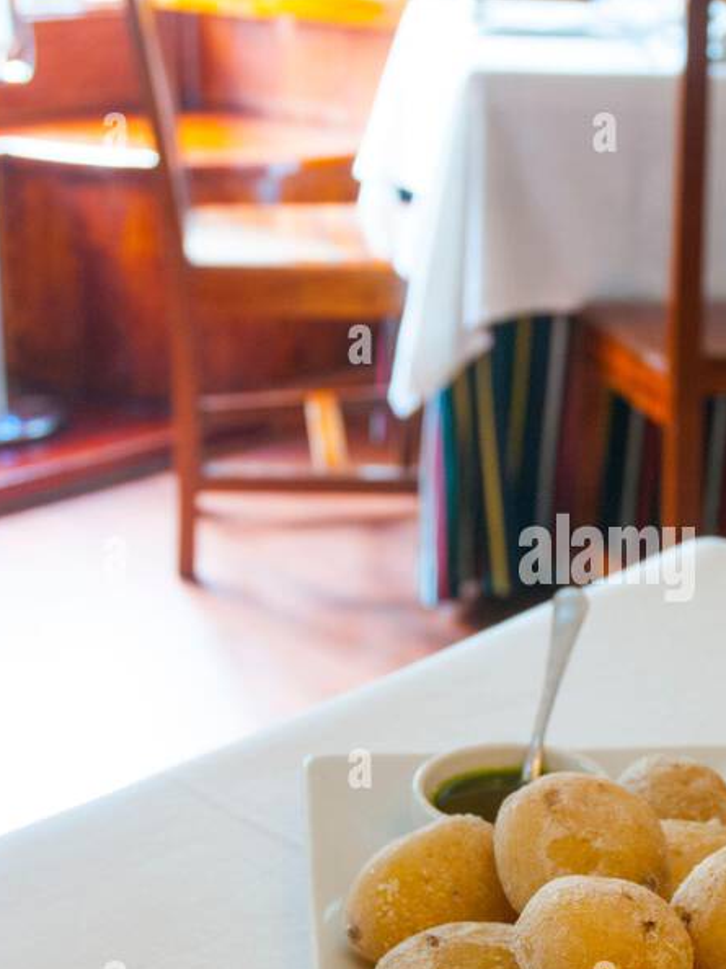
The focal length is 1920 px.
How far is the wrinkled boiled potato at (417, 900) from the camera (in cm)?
73.0
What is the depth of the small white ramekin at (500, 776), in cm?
85.5
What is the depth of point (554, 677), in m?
0.882
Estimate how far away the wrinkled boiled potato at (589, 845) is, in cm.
71.1
